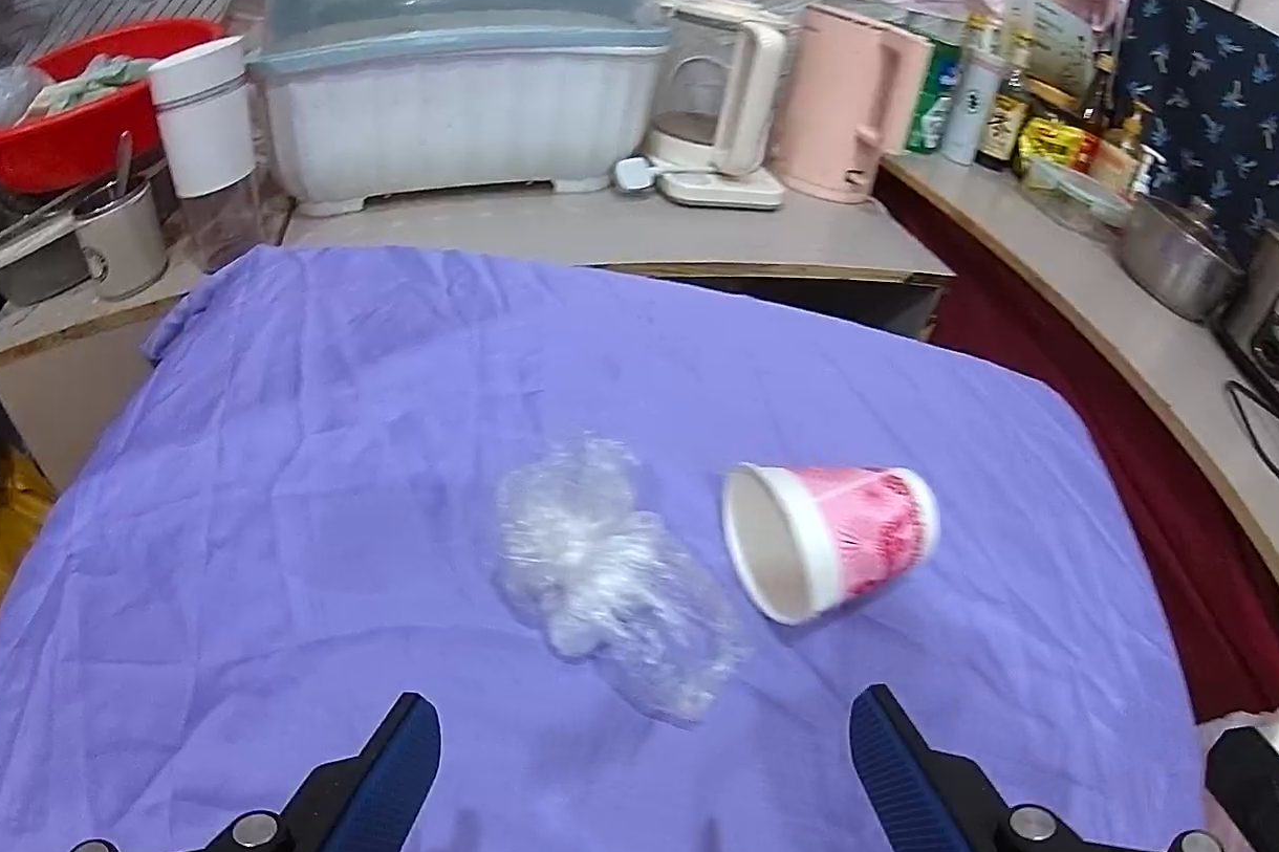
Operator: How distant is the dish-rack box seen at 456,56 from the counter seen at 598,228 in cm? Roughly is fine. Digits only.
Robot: 21
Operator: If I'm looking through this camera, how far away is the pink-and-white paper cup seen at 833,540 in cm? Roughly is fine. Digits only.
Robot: 26
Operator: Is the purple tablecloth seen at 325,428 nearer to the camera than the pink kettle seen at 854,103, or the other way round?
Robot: purple tablecloth
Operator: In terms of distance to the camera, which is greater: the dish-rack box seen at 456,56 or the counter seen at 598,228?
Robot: counter
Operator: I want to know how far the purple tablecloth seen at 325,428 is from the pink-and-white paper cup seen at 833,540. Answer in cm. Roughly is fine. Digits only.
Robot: 26
